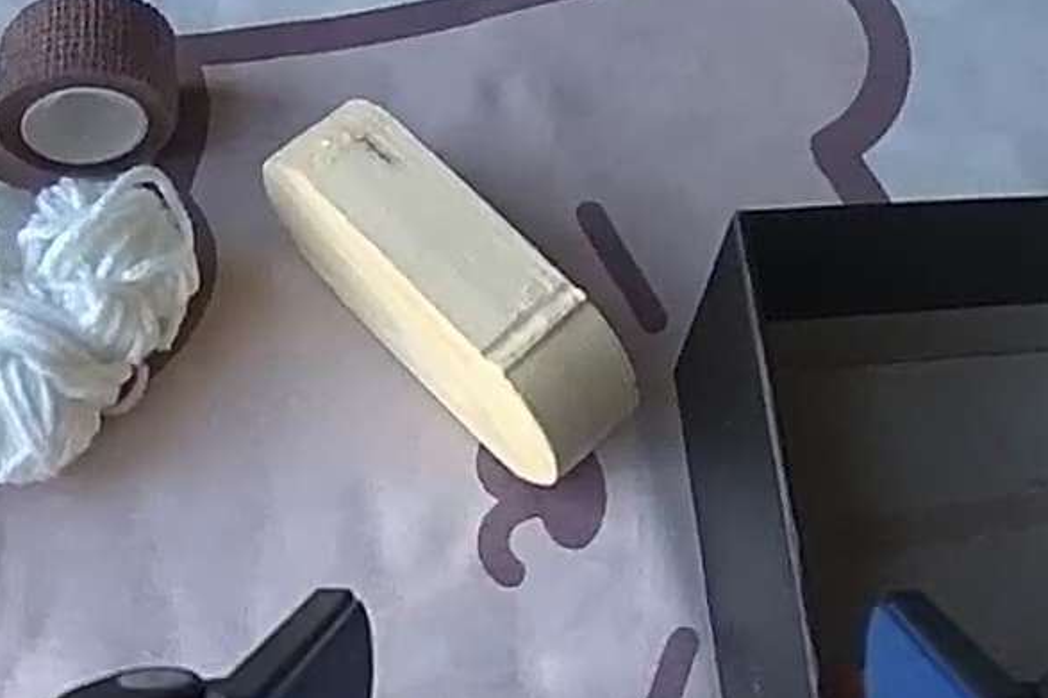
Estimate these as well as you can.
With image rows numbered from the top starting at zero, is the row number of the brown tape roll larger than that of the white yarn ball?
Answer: no
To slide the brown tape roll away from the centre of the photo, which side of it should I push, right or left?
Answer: right
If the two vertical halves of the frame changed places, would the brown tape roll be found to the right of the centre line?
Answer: yes
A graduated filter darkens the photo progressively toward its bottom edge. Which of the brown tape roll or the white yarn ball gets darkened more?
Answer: the white yarn ball
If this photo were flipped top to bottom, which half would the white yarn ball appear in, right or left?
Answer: left
